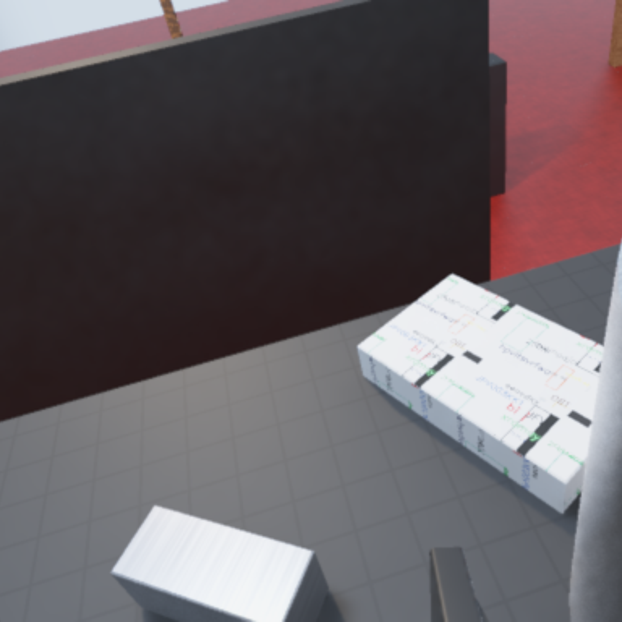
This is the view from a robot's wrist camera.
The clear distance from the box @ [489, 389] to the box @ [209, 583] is 9.0 centimetres.
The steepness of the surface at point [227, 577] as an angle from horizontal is 0 deg.
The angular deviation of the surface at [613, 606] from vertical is 1 deg.
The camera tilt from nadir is 51 deg.
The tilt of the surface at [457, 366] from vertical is 90 deg.
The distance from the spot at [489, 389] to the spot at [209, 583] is 14.5 centimetres.
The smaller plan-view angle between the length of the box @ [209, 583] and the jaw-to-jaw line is 21 deg.
